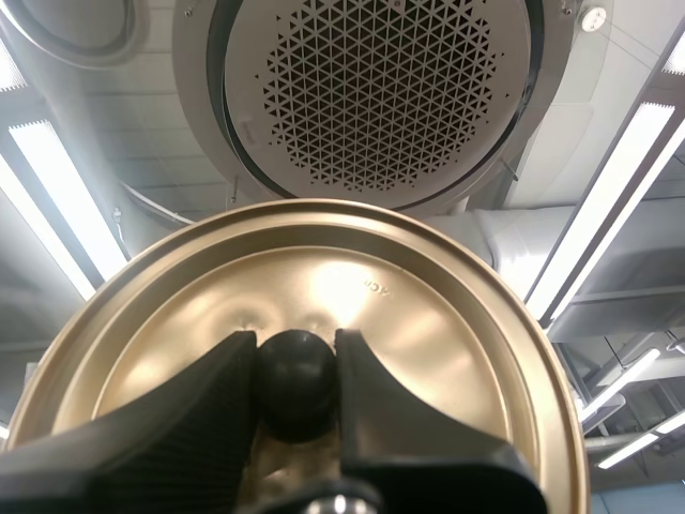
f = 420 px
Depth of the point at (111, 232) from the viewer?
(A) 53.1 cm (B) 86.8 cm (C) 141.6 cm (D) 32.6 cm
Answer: C
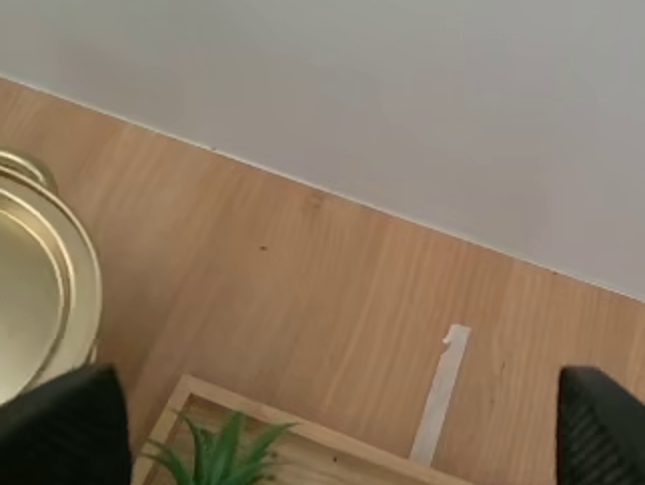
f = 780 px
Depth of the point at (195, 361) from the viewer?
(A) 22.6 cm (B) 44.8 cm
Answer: B
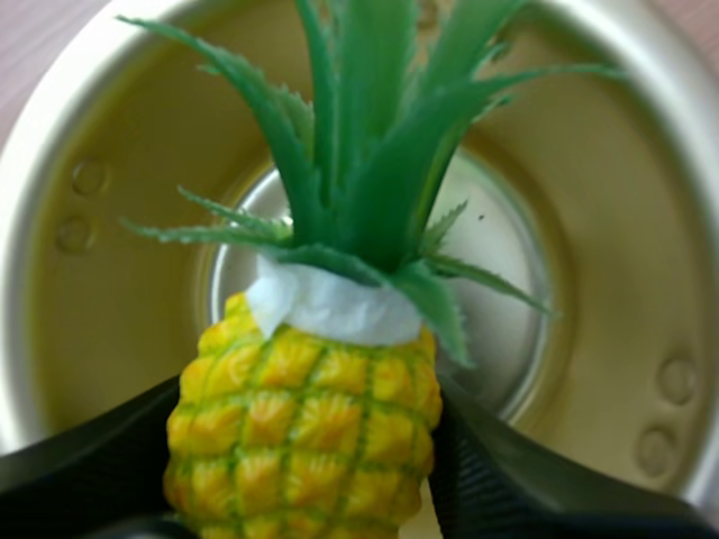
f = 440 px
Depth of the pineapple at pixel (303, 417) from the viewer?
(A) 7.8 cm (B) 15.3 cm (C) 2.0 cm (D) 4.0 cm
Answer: A
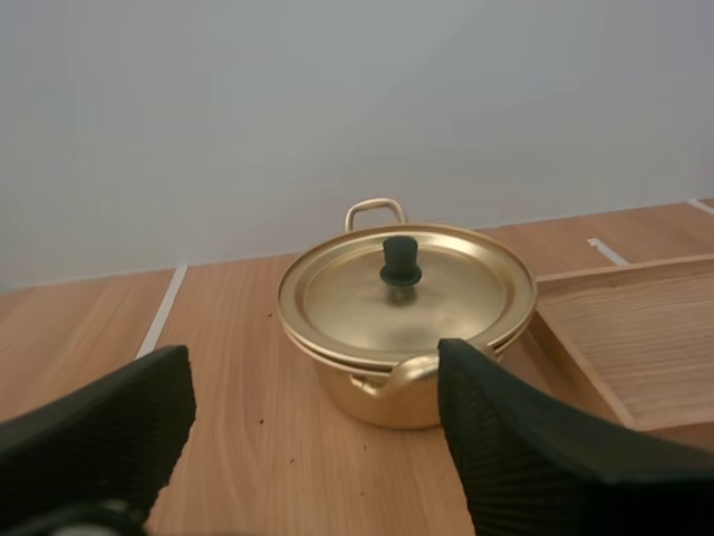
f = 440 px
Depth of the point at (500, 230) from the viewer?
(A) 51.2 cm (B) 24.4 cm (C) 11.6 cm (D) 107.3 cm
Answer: A
